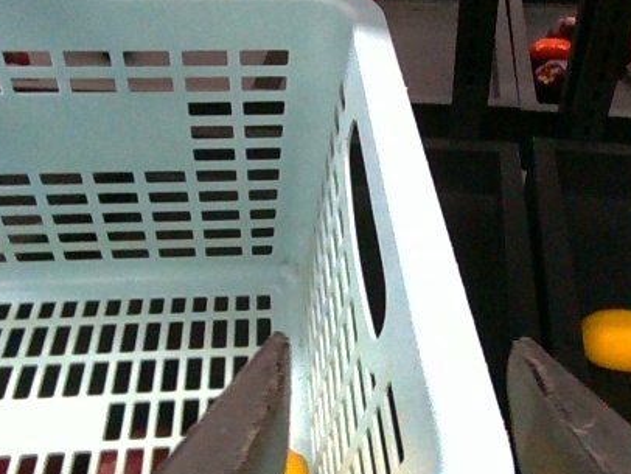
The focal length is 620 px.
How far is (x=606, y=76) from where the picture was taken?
2.469 ft

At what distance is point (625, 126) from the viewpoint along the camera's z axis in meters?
0.825

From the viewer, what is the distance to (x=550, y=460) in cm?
8.4

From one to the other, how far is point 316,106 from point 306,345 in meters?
0.136

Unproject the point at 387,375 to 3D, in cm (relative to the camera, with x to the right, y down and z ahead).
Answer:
(2.3, 4.4, 19.7)

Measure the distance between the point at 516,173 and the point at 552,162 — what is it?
4.7cm

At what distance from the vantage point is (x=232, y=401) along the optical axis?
0.269 feet

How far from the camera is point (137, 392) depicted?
0.368 metres

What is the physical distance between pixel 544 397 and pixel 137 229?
0.342 metres

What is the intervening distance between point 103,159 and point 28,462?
0.553 feet

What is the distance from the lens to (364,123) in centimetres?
25.0

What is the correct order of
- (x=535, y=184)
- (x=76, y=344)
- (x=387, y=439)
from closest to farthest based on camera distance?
(x=387, y=439) → (x=76, y=344) → (x=535, y=184)

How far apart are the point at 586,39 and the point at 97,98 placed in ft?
2.116

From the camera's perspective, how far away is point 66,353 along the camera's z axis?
0.382 metres

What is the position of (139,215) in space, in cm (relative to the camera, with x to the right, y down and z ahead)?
(-11.1, -1.4, 39.8)

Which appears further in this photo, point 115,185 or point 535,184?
point 535,184

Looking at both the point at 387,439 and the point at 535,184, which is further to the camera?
the point at 535,184

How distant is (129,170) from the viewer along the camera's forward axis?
36.4 cm

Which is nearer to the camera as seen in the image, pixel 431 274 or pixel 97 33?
pixel 431 274

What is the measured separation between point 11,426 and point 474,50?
2.198ft

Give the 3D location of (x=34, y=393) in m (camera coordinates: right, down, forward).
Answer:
(-0.161, 0.090, 0.366)

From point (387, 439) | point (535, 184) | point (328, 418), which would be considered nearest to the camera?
point (387, 439)

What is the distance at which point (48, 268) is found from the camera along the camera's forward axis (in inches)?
16.10
